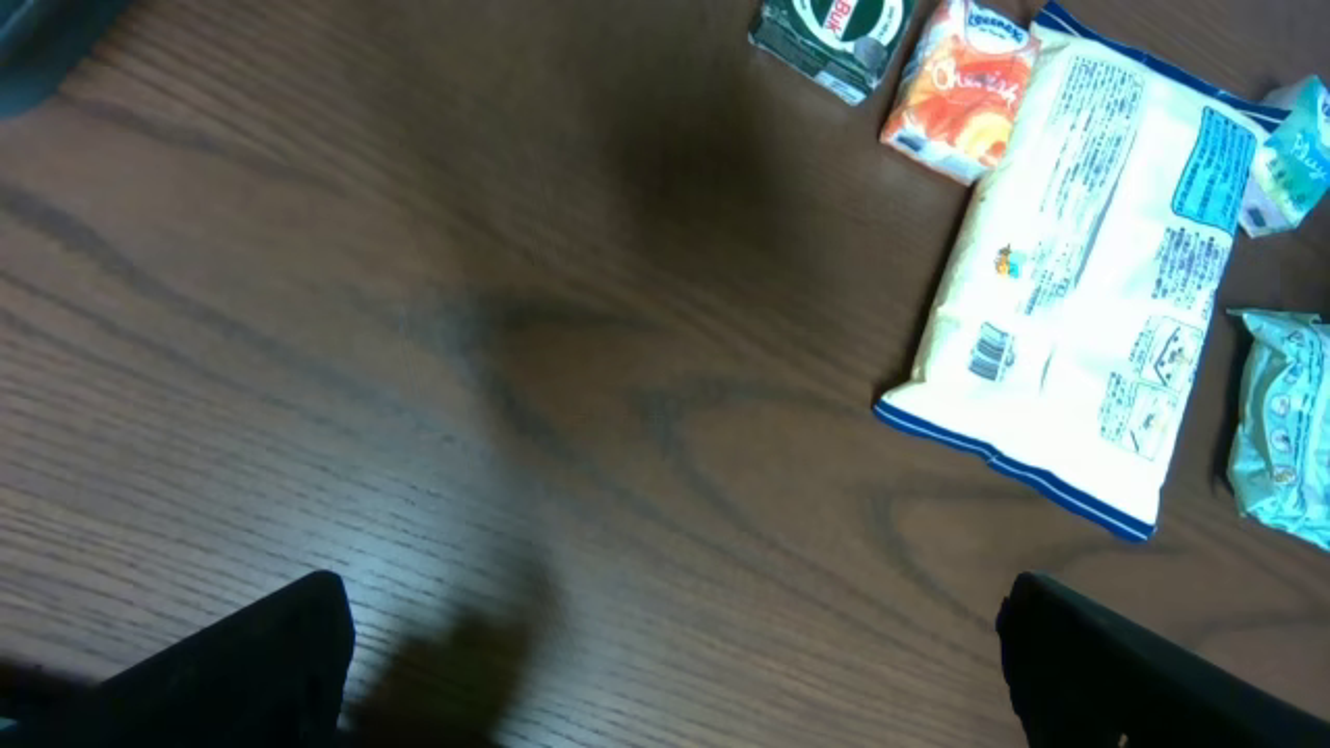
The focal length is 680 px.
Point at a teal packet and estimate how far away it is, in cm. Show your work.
Position in the image: (1281, 443)
Edges: (1279, 312), (1279, 528)
Apparent size = 528 - 312 = 216 px
Actual size ≈ 11.6 cm
Distance from the camera = focal length · actual size / apparent size = 680 · 11.6 / 216 = 36.5 cm
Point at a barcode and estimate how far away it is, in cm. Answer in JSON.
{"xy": [990, 354], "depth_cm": 29.5}
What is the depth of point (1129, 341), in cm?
29.6
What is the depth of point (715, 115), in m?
0.303
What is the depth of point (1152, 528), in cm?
30.6
